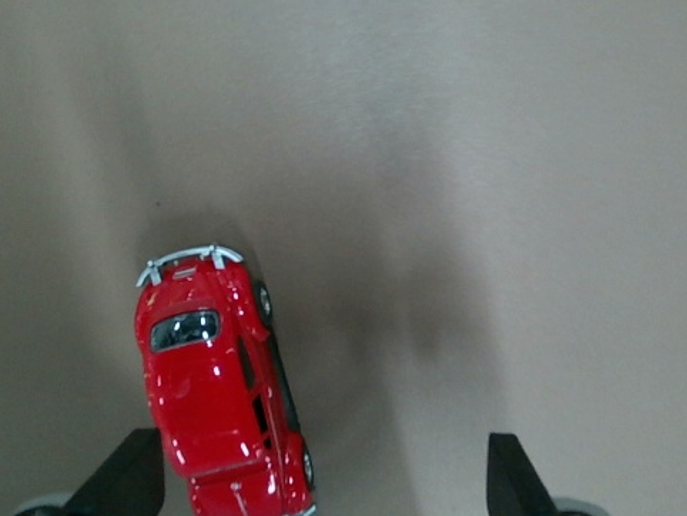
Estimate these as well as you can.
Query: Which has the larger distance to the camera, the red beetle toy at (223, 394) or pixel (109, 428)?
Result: It's pixel (109, 428).
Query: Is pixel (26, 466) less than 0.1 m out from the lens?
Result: no
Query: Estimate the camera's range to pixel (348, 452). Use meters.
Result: About 0.224 m.
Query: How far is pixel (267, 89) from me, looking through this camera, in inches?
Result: 7.8 in or so.
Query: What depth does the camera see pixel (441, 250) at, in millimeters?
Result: Somewhere near 208 mm.
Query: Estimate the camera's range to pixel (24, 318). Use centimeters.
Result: 21.7 cm from the camera.
